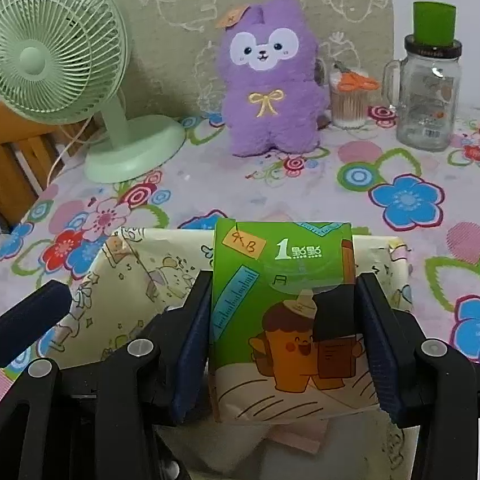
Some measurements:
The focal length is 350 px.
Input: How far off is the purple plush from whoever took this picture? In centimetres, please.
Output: 42.1 centimeters
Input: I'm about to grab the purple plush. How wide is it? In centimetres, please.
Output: 12.0 centimeters
